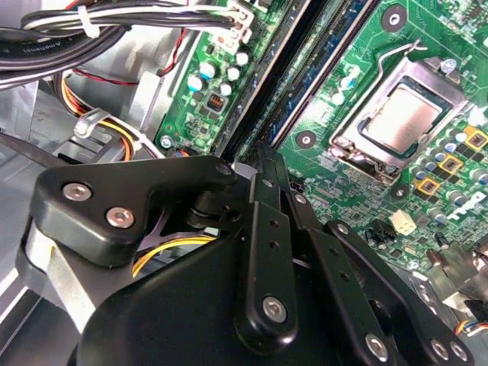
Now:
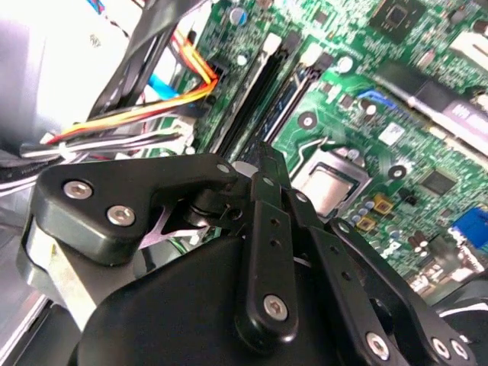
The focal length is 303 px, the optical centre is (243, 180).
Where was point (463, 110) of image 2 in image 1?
out of view
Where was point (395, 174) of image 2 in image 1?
out of view
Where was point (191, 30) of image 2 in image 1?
out of view
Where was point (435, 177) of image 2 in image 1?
out of view
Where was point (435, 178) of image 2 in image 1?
out of view
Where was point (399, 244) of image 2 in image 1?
[483, 195]
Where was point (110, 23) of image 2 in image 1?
out of view
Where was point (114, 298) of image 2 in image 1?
on the gripper
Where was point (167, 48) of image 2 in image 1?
out of view
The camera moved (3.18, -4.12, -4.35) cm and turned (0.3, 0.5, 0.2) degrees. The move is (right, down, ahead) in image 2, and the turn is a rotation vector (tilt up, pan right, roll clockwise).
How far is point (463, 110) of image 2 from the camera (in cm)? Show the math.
Match in image 1: out of view, so can't triangulate
Depth by eye ~ 11.3 cm
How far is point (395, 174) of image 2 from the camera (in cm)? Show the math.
Match in image 1: out of view, so can't triangulate
Depth by eye ~ 20.8 cm
